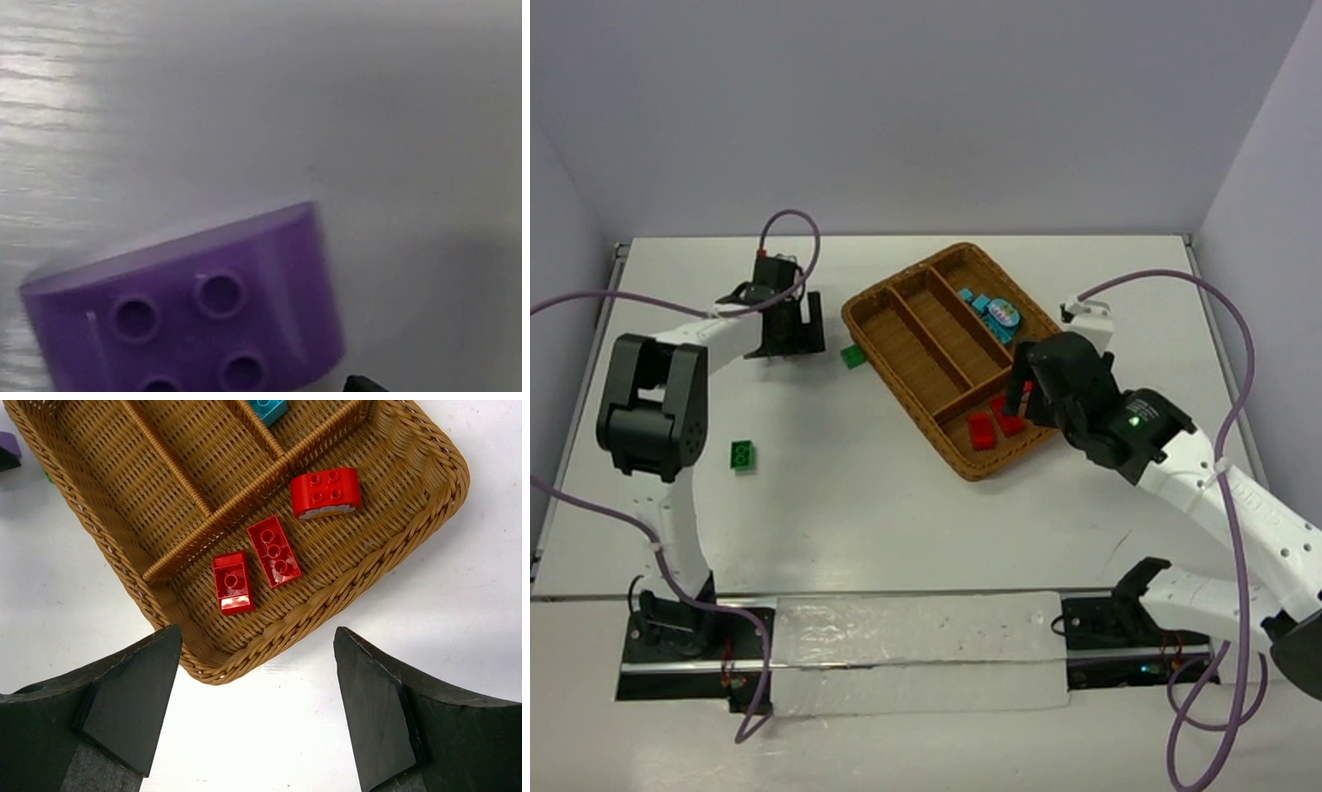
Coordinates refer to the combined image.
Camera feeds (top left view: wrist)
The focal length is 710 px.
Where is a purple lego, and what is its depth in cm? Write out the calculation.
Location: (188, 315)
Endpoints: (47, 365), (329, 288)
Size in the image = √((329 - 47)² + (365 - 288)²) = 292 px
True size ≈ 5.8 cm
Depth = focal length · true size / size in the image = 710 · 5.8 / 292 = 14.1 cm
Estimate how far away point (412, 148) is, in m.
0.14
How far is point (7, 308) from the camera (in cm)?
14.7
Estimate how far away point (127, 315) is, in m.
0.13
